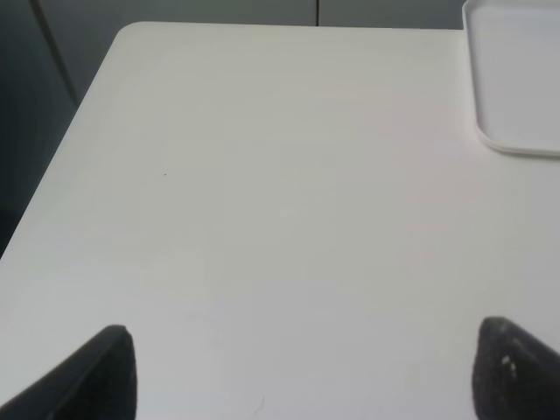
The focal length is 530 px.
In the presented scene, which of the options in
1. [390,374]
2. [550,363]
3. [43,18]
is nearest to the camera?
[550,363]

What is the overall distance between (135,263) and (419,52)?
352 mm

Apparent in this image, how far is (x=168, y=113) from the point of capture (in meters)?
0.492

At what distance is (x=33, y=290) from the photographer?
0.370 meters

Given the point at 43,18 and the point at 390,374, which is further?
the point at 43,18

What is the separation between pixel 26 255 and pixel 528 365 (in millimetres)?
376

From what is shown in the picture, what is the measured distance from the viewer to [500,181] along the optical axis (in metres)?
0.423

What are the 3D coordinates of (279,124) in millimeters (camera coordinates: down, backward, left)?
(-74, -477, 0)

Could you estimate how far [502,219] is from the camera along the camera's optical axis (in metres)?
0.398

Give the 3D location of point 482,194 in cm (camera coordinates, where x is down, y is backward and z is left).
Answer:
(-1.0, -41.4, -15.7)

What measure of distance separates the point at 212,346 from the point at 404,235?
0.159 meters

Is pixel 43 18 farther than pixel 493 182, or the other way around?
pixel 43 18

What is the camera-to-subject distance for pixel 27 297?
0.367 m

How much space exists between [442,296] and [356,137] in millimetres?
165

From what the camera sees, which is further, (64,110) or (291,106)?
(64,110)

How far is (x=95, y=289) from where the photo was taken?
369mm

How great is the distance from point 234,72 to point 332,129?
0.421ft

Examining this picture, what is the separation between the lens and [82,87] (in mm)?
744

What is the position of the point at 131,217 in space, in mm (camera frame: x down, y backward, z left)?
(8, -411, 114)

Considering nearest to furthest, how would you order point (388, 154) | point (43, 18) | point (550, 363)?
1. point (550, 363)
2. point (388, 154)
3. point (43, 18)

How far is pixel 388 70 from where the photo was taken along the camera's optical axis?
0.523 meters

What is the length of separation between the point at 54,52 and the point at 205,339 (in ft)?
1.725

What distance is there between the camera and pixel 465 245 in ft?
1.258
